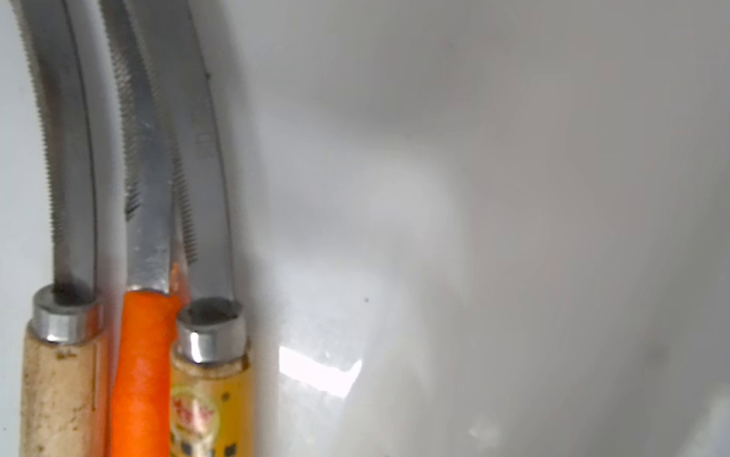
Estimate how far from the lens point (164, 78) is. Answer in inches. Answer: Approximately 4.1 in.
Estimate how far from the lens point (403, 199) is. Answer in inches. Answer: Approximately 4.6 in.
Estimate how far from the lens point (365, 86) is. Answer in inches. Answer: Approximately 4.3 in.
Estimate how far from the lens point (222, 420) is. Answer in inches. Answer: Approximately 4.6 in.
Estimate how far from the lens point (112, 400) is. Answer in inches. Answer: Approximately 4.9 in.
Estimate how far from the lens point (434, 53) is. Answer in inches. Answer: Approximately 4.1 in.
